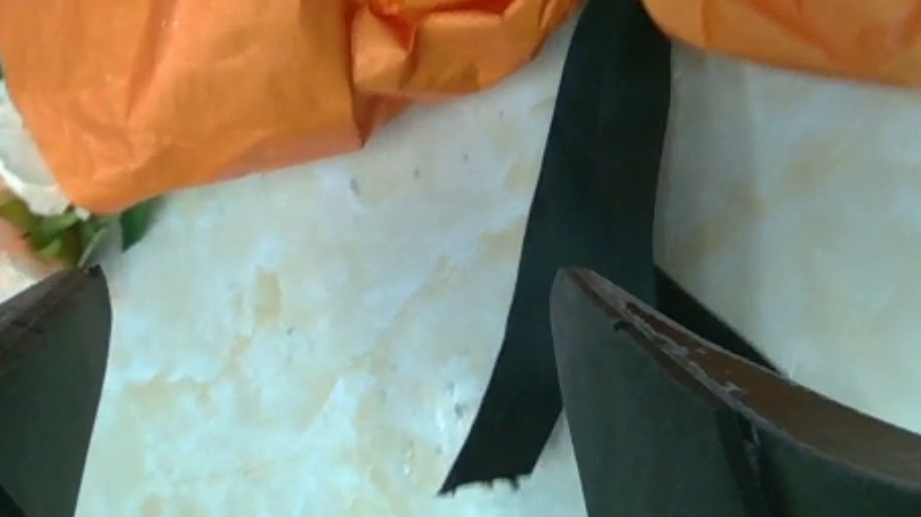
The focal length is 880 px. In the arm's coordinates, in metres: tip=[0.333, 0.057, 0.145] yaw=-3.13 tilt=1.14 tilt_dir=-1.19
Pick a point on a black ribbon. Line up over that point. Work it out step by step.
Black ribbon: pixel (592, 207)
Going straight down, the gripper lands at: (612, 286)
Gap right in the picture ≈ 0.002 m
Gap up in the picture ≈ 0.022 m
Picture right, in the arm's axes = (cos(yaw), sin(yaw)) = (cos(-3.13), sin(-3.13)) = (-1.000, -0.012)
Picture up, in the arm's axes = (-sin(yaw), cos(yaw)) = (0.012, -1.000)
Move = gap right · picture right + gap up · picture up = 0.002 · (-1.000, -0.012) + 0.022 · (0.012, -1.000) = (-0.002, -0.022) m
New position = tip + move = (0.333, 0.057) + (-0.002, -0.022) = (0.331, 0.035) m
Length of the move = √((-0.002)² + (-0.022)²) = 0.022 m
Lined up to begin with (within 0.02 m)? 0.022 ≥ 0.02, so no
